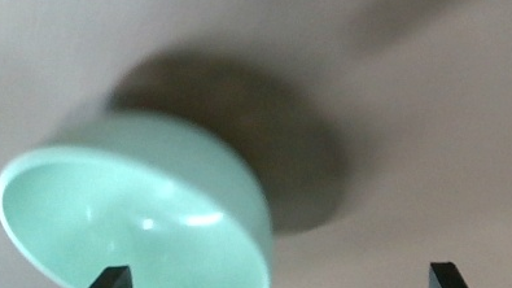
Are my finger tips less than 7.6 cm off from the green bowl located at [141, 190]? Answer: no
